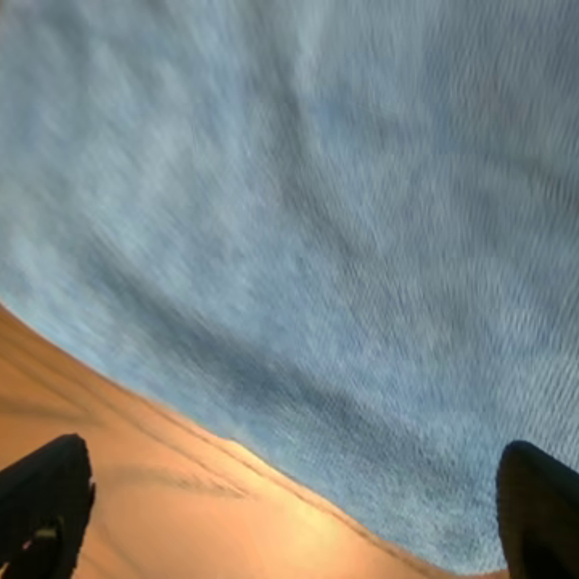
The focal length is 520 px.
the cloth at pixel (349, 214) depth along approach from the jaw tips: 0.114 m
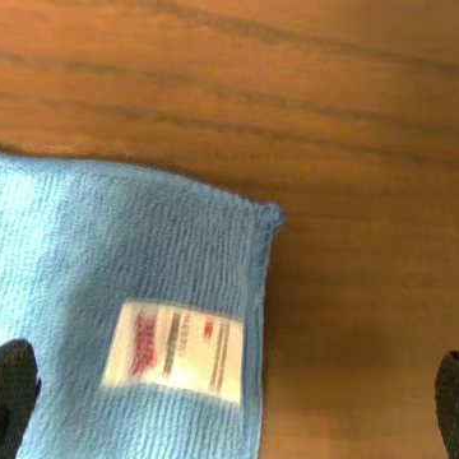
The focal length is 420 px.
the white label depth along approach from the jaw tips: 0.017 m
